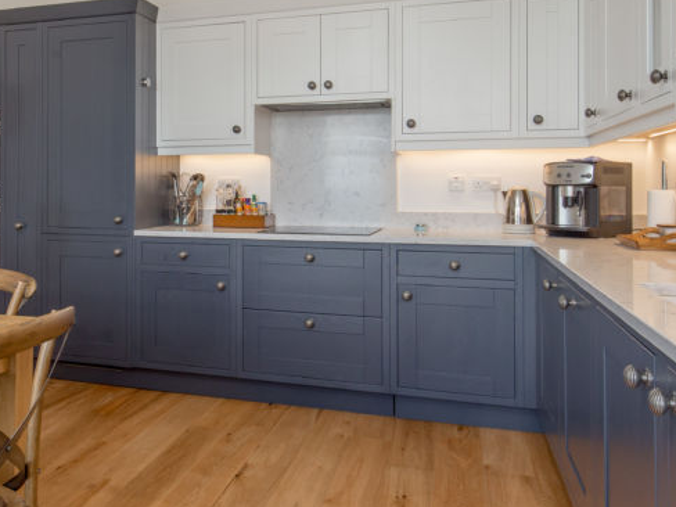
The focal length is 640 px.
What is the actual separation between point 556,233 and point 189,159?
7.25 feet

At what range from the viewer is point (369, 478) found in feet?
8.79

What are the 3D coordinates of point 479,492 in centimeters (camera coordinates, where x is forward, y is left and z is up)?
(262, -51, -89)

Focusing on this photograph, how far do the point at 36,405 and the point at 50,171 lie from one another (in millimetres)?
2583

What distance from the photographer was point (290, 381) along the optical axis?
3.43 m

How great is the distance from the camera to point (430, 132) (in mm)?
3483

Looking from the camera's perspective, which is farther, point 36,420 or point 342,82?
point 342,82

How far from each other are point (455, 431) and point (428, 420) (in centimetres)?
16

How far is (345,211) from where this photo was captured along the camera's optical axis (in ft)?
12.8

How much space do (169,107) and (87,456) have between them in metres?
2.01

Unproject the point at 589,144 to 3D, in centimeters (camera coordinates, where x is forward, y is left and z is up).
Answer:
(336, -122, 56)

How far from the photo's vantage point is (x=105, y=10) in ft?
11.3

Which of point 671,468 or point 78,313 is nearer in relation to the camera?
point 671,468

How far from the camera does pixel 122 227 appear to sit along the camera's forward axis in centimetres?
354

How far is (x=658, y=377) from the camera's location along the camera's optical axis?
134 centimetres

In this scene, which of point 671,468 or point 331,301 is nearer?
point 671,468

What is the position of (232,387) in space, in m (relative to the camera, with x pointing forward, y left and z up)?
(3.56, 0.60, -0.73)

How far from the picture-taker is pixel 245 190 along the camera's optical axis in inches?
157

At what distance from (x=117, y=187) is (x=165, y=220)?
17.8 inches

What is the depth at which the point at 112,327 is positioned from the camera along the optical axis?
358cm

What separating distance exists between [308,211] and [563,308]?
1.88 m
